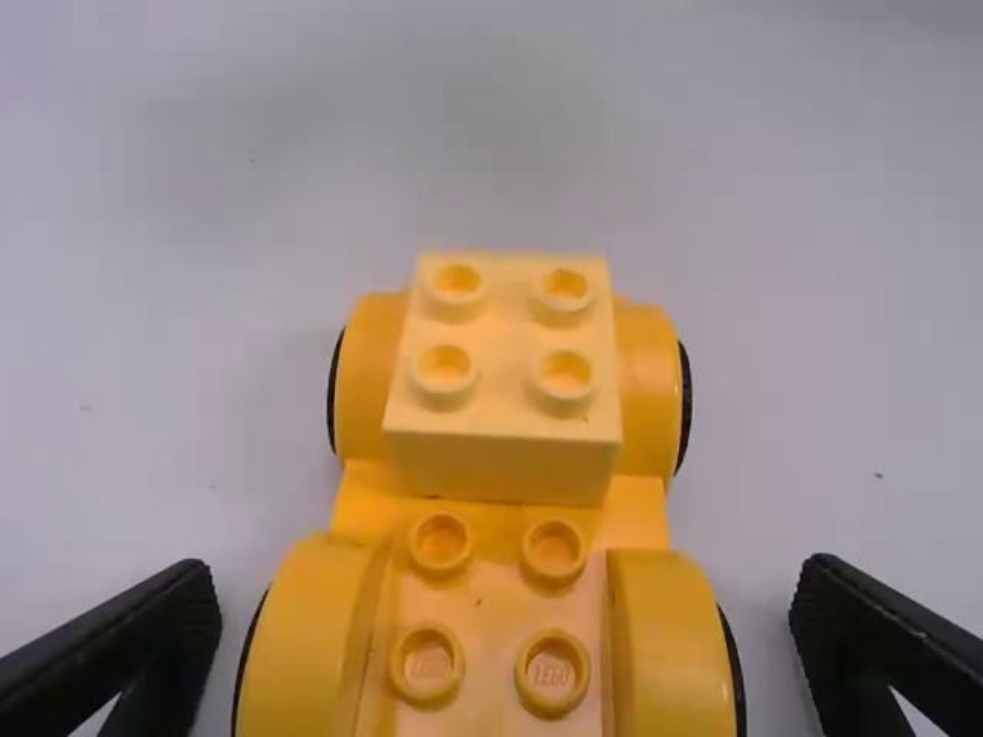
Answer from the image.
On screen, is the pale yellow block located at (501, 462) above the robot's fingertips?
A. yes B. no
A
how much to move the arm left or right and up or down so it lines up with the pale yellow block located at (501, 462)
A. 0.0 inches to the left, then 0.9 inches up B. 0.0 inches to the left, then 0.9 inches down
A
